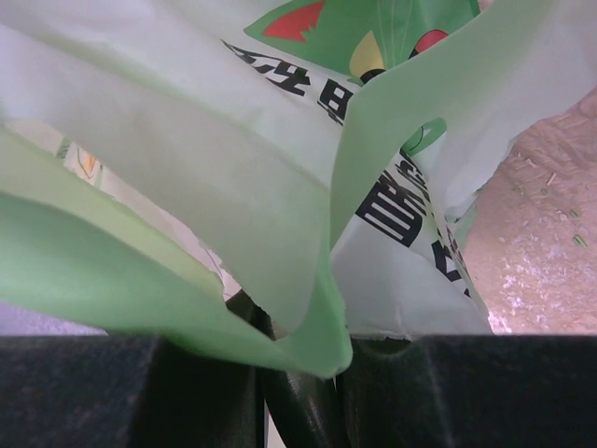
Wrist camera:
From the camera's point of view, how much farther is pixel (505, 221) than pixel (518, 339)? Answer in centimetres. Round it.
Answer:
18
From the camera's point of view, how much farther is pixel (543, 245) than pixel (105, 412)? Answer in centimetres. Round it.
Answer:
18
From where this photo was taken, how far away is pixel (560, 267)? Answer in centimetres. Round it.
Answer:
21
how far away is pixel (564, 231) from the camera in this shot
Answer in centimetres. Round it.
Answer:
20
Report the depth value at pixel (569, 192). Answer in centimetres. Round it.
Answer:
20
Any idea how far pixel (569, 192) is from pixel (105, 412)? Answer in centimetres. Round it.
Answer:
23
